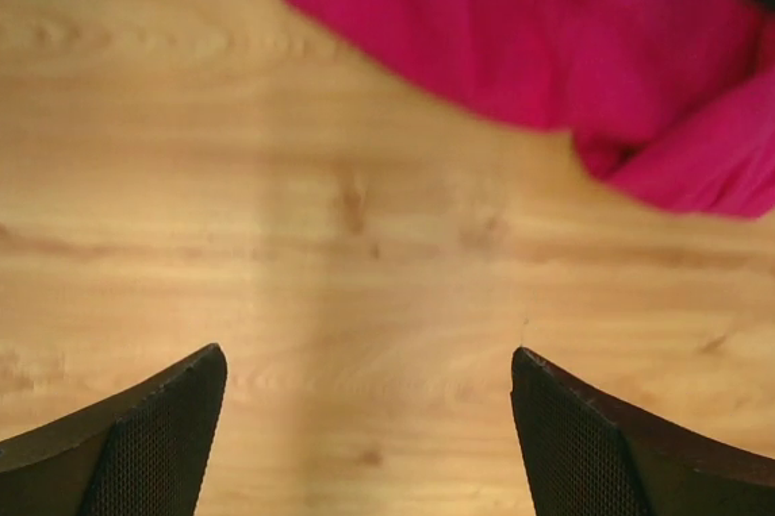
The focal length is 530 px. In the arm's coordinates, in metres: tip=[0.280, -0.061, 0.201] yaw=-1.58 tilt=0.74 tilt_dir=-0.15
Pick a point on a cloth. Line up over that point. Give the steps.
Cloth: at (645, 57)
Where the gripper would land: (329, 284)
Gap right in the picture: about 0.180 m
Gap up in the picture: about 0.136 m
Picture right, in the arm's axes = (cos(yaw), sin(yaw)) = (cos(-1.58), sin(-1.58)) = (-0.009, -1.000)
Picture up, in the arm's axes = (-sin(yaw), cos(yaw)) = (1.000, -0.009)
Move = gap right * picture right + gap up * picture up = 0.180 * (-0.009, -1.000) + 0.136 * (1.000, -0.009) = (0.134, -0.181) m
New position = tip + move = (0.280, -0.061) + (0.134, -0.181) = (0.414, -0.242) m
Distance to move = sqrt(0.134^2 + (-0.181)^2) = 0.225 m
Already lined up (within 0.02 m)? 0.225 >= 0.02, so no
